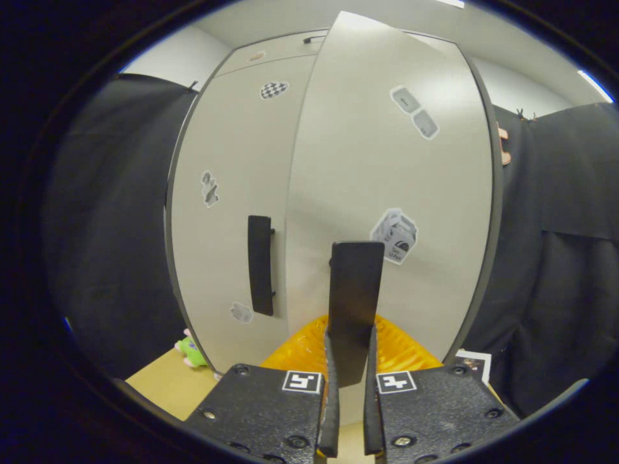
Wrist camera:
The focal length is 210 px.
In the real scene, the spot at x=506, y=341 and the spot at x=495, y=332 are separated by 18 centimetres, point to point.
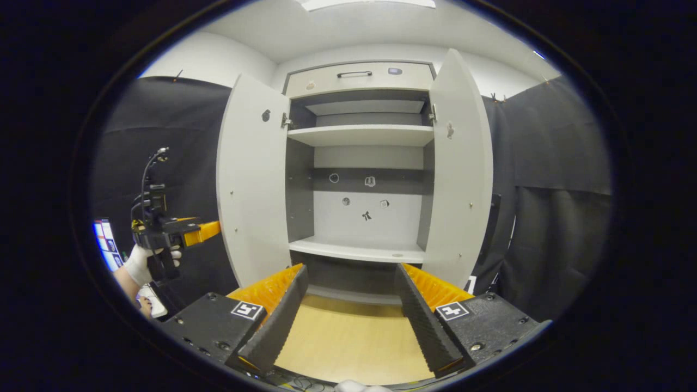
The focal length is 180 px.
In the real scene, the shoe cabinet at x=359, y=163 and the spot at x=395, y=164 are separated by 17 centimetres, point to point.
